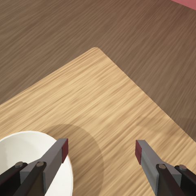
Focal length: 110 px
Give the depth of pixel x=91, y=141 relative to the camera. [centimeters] 25.4 centimeters
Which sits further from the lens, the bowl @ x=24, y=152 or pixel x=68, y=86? pixel x=68, y=86
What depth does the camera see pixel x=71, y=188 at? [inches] 7.0 inches
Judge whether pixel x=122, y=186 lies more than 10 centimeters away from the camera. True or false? true
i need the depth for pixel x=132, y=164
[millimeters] 231 millimeters
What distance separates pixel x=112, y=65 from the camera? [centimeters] 32.2 centimeters
